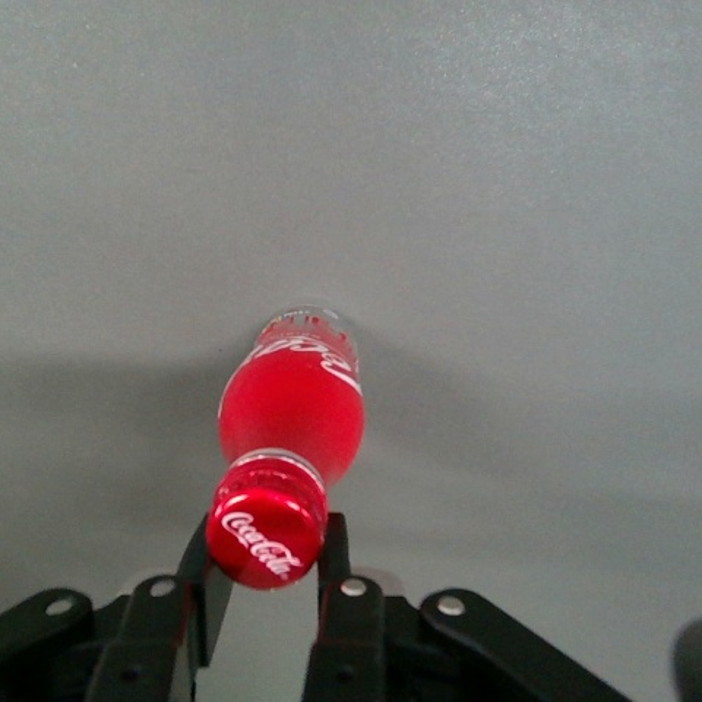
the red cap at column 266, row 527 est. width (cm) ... 2.6
